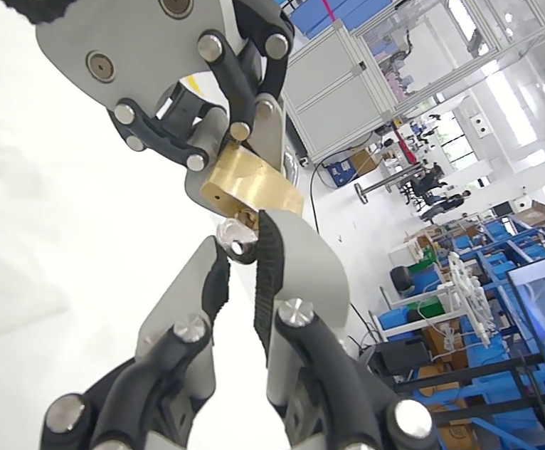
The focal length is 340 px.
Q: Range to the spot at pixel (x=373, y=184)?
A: 5784 millimeters
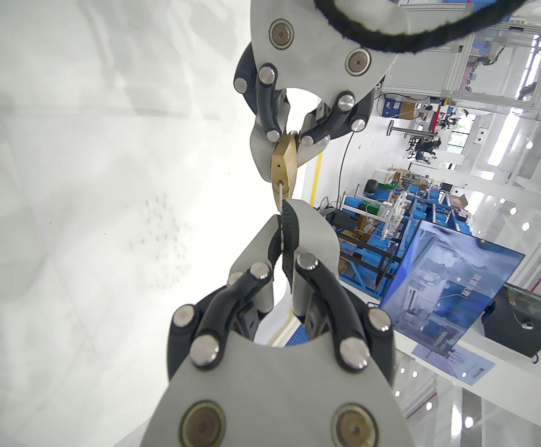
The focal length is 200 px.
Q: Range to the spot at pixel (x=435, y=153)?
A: 5831 millimeters
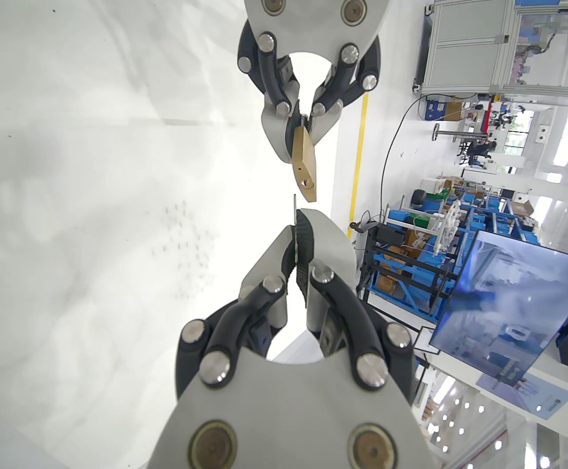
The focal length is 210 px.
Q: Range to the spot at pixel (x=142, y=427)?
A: 314 millimeters
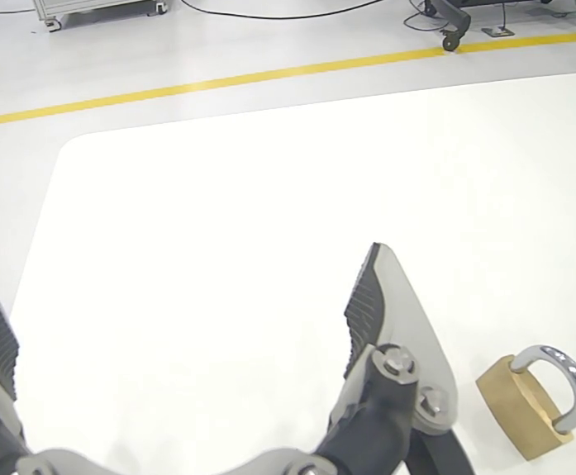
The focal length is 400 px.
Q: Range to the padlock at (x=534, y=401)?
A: 233 millimeters
